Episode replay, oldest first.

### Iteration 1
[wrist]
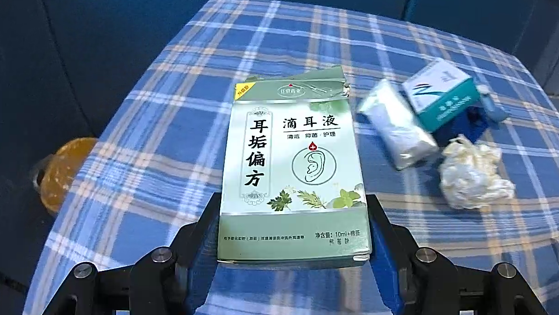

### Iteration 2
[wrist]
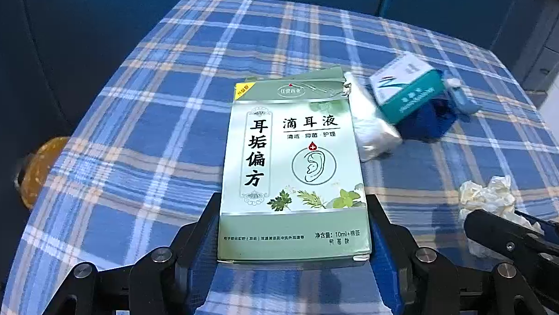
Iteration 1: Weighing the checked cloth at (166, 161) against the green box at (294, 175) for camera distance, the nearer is the green box.
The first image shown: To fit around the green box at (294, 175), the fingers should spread 5.6 cm.
